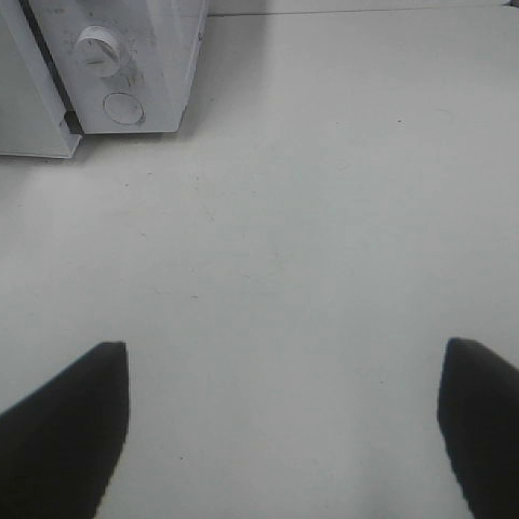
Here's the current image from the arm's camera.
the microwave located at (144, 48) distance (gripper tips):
39.8cm
